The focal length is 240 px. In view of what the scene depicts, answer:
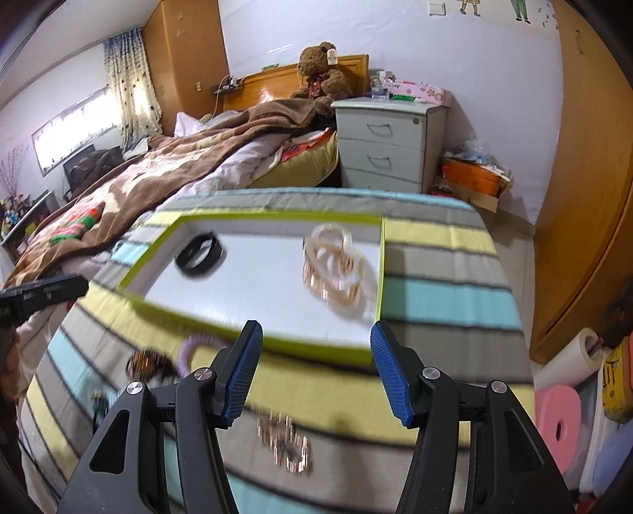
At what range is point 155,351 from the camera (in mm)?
180

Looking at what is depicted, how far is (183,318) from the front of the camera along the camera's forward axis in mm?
185

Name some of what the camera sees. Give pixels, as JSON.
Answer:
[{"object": "curtained window", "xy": [131, 87]}]

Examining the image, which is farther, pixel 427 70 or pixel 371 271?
pixel 427 70

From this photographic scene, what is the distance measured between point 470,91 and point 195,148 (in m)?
1.453

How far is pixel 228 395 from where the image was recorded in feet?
0.221

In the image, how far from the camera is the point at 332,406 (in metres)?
0.147

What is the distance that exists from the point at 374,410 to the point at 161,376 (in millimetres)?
179

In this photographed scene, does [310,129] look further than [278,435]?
Yes

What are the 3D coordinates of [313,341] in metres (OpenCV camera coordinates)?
(-0.001, 0.049, 0.152)

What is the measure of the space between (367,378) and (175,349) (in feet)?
0.557

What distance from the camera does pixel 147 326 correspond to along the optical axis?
0.210 metres

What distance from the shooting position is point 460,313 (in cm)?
18.5

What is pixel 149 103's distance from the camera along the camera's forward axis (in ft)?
5.584

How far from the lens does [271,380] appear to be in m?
0.166

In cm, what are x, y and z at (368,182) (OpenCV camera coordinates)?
(23.7, -36.2, 100.8)

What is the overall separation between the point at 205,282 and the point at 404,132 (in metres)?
0.852

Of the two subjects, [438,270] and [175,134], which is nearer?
[438,270]
